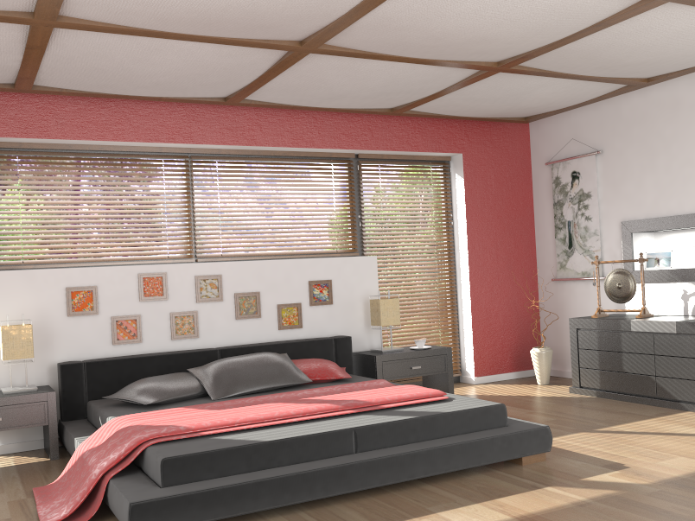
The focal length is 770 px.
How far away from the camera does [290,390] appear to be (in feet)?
16.5

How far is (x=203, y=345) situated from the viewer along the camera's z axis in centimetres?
571

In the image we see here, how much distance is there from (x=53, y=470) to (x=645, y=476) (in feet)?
10.8

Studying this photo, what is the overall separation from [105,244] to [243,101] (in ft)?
4.79

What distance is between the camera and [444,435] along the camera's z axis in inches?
154

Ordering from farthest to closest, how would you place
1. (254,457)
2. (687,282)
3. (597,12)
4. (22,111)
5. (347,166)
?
(347,166) → (687,282) → (22,111) → (597,12) → (254,457)

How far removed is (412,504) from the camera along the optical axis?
342 centimetres

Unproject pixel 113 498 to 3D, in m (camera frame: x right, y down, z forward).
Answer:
(-1.01, 1.03, 3.32)

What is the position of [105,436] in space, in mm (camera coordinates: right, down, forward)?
(-1261, 919, 4024)

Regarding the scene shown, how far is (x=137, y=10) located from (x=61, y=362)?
256 centimetres

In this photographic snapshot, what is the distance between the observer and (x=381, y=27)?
4094 millimetres

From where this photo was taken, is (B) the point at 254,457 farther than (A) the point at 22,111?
No

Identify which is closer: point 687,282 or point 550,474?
point 550,474

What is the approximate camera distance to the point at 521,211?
7233 mm

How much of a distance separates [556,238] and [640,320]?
1.67 metres

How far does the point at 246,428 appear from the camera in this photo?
12.5 feet

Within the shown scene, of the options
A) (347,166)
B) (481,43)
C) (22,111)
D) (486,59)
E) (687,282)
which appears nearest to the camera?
(481,43)

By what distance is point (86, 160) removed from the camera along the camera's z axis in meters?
5.66

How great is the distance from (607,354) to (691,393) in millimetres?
785

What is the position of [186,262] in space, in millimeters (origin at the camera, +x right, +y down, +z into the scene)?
(-1238, 15, 5946)

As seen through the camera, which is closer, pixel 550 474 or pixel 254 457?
pixel 254 457

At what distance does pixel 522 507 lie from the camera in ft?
10.7

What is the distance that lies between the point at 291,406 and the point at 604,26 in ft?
8.95
